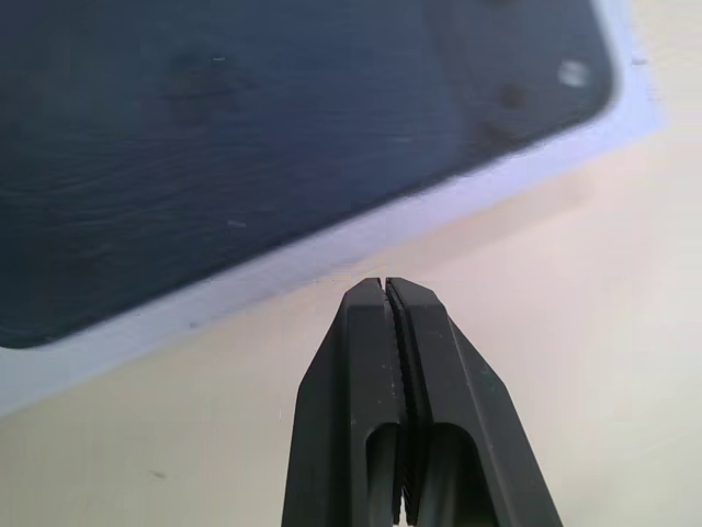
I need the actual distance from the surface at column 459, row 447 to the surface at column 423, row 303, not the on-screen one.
2.7 centimeters
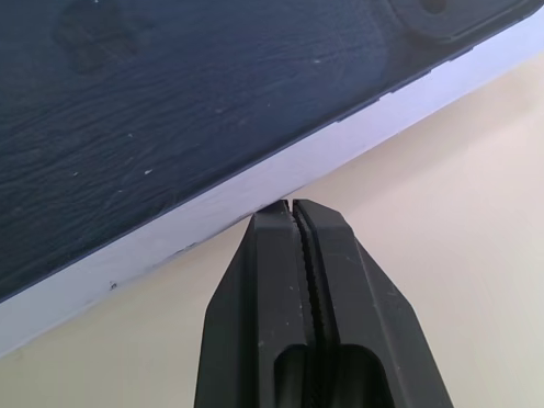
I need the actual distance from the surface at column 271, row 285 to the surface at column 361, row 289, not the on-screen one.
1.4 centimeters
